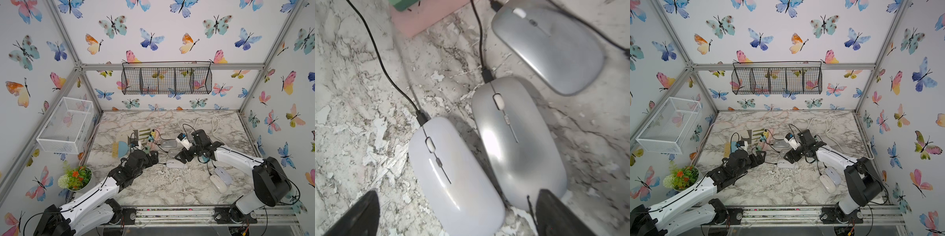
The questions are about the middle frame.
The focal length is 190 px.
Give the horizontal offset in the image from the fingertips to the flat white wireless mouse at <455, 181>.
Right: 2 mm.
How far must the jaws travel forward to reach the level of the flat white wireless mouse at <455, 181>?
54 mm.
